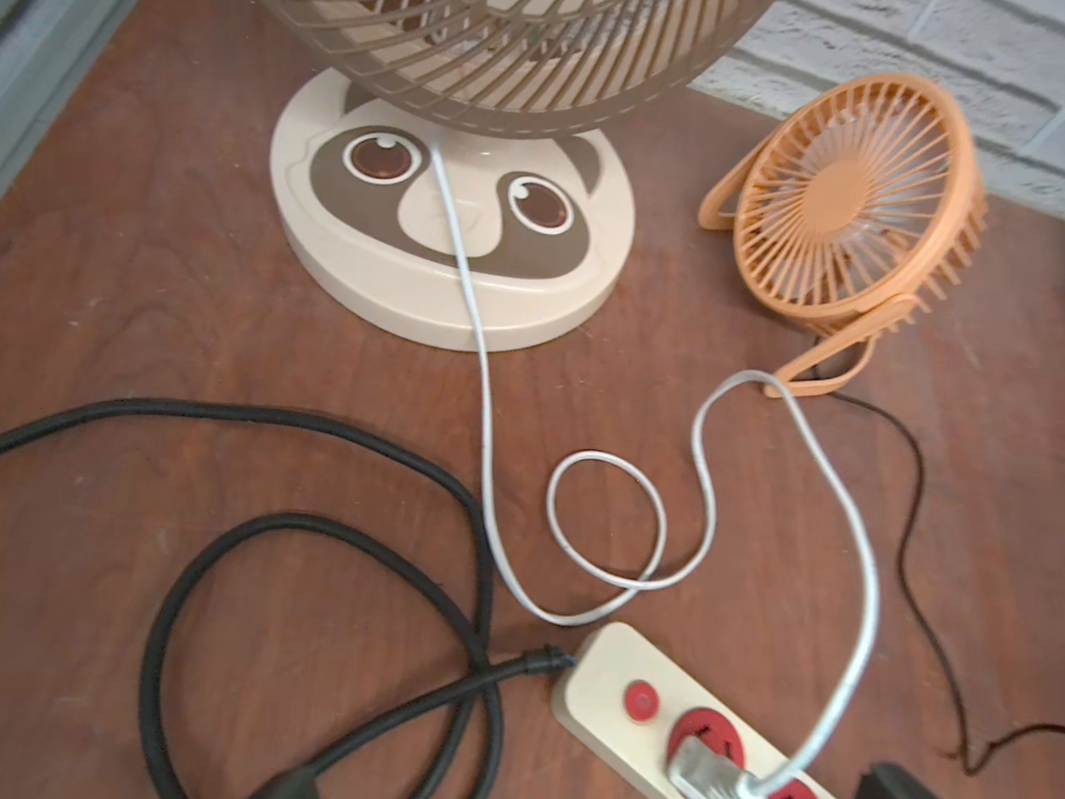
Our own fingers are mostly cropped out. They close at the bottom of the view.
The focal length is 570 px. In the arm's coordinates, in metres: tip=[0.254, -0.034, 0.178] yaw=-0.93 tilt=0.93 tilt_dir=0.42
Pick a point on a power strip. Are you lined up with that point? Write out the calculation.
Power strip: at (623, 725)
Going straight down, the gripper lands at: (483, 755)
Error right in the image ≈ 0.056 m
Error up in the image ≈ 0.011 m
Image right, in the arm's axes = (cos(yaw), sin(yaw)) = (cos(-0.93), sin(-0.93)) = (0.598, -0.802)
Image up, in the arm's axes = (-sin(yaw), cos(yaw)) = (0.802, 0.598)
Move = error right · image right + error up · image up = 0.056 · (0.598, -0.802) + 0.011 · (0.802, 0.598) = (0.042, -0.038) m
New position = tip + move = (0.254, -0.034) + (0.042, -0.038) = (0.296, -0.072) m
Length of the move = √(0.042² + (-0.038)²) = 0.057 m
Lined up (within 0.02 m)? 0.057 ≥ 0.02, so no
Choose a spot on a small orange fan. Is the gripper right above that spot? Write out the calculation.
Small orange fan: at (855, 222)
Going straight down, the gripper lands at: (483, 755)
Error right in the image ≈ 0.173 m
Error up in the image ≈ 0.247 m
Image right, in the arm's axes = (cos(yaw), sin(yaw)) = (cos(-0.93), sin(-0.93)) = (0.598, -0.802)
Image up, in the arm's axes = (-sin(yaw), cos(yaw)) = (0.802, 0.598)
Move = error right · image right + error up · image up = 0.173 · (0.598, -0.802) + 0.247 · (0.802, 0.598) = (0.302, 0.009) m
New position = tip + move = (0.254, -0.034) + (0.302, 0.009) = (0.556, -0.025) m
Length of the move = √(0.302² + 0.009²) = 0.302 m
Lined up (within 0.02 m)? 0.302 ≥ 0.02, so no
